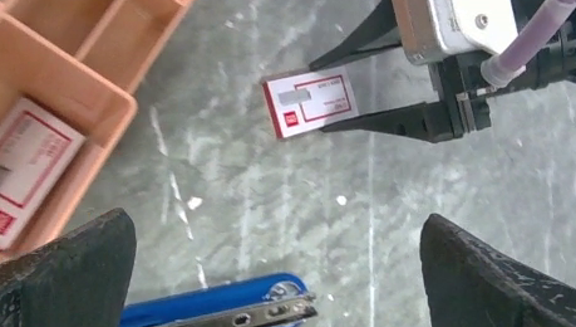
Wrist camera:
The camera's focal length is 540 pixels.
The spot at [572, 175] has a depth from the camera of 551 mm.
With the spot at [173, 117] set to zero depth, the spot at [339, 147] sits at 64 mm.
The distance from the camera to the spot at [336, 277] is 381 mm.
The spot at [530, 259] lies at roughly 497 mm from the camera.
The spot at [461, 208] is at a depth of 457 mm.
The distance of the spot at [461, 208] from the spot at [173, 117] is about 258 mm.
